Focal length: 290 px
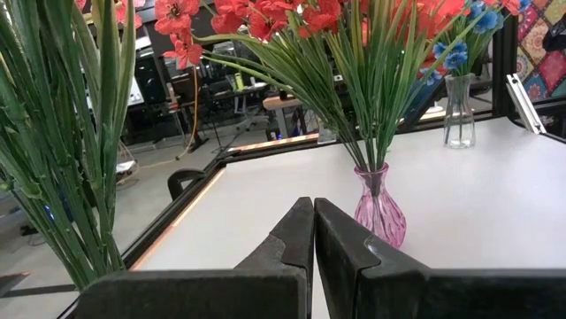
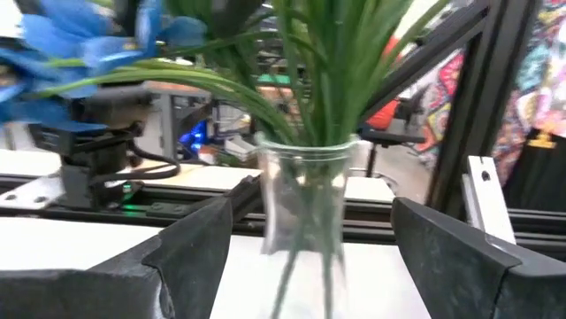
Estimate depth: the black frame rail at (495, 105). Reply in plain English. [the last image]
The camera is 23.3 centimetres from the black frame rail at (495, 105).
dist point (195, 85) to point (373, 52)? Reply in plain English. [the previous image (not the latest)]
About 447.7 centimetres apart.
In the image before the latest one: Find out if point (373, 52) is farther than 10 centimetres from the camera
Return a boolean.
True
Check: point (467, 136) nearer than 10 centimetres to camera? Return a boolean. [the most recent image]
False
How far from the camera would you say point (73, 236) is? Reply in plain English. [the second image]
Somewhere near 25.6 centimetres.
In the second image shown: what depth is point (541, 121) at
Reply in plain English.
Roughly 190.8 centimetres from the viewpoint.
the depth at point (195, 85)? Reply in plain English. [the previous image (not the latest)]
I'd estimate 434.2 centimetres.
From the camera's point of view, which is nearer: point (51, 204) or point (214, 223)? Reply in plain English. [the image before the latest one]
Point (51, 204) is closest.
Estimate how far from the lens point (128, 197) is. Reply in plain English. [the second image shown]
That's 30.6 centimetres.
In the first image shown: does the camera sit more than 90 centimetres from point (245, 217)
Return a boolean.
False
